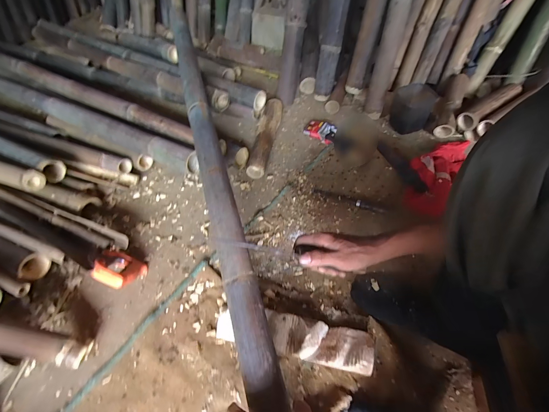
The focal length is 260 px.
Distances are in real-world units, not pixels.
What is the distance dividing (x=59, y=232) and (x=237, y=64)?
1.021 m

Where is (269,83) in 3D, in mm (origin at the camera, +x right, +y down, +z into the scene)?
(-22, -569, 1216)

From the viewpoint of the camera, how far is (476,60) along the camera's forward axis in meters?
0.939

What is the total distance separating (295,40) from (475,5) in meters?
0.593

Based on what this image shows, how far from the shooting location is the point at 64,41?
4.280 ft

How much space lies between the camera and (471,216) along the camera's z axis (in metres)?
0.276

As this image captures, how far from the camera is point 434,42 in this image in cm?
92.8

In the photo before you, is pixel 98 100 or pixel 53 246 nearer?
pixel 53 246

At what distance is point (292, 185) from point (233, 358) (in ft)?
1.543

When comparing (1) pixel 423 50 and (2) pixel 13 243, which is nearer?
(2) pixel 13 243

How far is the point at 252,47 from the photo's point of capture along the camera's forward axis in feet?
4.007

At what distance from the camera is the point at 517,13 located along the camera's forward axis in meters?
0.827

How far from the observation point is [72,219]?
0.660m

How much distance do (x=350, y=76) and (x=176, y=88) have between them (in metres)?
0.645

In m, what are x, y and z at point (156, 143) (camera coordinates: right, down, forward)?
(-0.328, -0.173, 0.729)

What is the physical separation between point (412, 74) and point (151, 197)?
100.9 centimetres

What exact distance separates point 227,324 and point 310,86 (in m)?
0.892

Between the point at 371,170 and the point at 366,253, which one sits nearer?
the point at 366,253

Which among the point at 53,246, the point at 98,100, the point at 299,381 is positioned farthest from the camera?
the point at 98,100

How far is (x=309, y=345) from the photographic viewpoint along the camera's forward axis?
0.491m

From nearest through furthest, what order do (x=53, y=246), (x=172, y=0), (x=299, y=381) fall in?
(x=299, y=381) < (x=53, y=246) < (x=172, y=0)

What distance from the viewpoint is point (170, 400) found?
492mm

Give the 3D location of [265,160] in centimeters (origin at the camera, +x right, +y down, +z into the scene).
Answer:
(-2.6, -13.7, 79.4)
